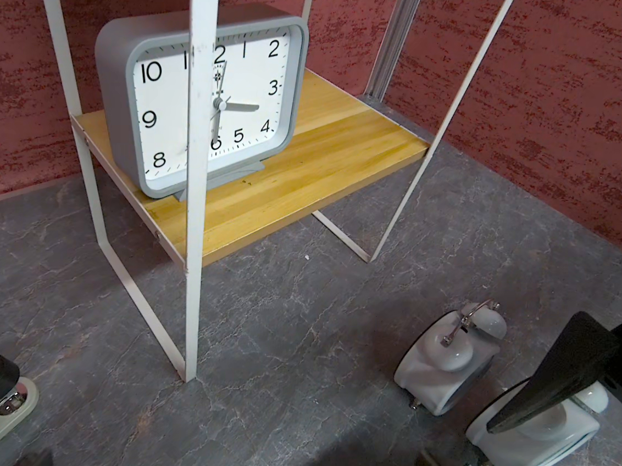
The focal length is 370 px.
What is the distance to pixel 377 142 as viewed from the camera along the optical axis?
0.40 m

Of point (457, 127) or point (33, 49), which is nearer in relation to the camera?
point (33, 49)

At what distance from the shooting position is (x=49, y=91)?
42.9cm

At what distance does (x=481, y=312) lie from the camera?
36.0 centimetres

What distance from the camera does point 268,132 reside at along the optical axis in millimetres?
323

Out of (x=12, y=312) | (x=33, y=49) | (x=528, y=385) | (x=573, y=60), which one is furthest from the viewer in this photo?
(x=573, y=60)

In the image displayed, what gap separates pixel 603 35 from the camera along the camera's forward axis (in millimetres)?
691

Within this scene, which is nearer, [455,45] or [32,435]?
[32,435]

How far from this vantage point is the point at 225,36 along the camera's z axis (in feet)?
0.81

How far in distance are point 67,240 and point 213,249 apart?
0.910ft

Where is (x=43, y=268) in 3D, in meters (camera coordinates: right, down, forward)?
(-0.304, 0.037, 0.367)

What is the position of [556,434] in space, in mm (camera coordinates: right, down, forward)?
(174, 140, 308)

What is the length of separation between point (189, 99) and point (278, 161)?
17.7 centimetres

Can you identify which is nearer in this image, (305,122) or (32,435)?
(32,435)

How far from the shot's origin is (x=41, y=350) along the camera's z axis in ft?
1.00

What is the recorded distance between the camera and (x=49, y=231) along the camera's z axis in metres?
0.40

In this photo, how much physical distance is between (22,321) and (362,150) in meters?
0.38

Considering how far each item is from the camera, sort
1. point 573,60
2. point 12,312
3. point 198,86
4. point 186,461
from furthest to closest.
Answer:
1. point 573,60
2. point 12,312
3. point 186,461
4. point 198,86

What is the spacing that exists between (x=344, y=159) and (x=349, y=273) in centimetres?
17.4

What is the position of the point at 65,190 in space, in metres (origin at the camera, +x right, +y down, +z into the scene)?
(-0.340, -0.057, 0.457)

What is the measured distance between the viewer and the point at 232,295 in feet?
1.37

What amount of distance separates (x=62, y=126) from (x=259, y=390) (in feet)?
1.40

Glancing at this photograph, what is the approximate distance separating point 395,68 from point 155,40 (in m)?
0.81
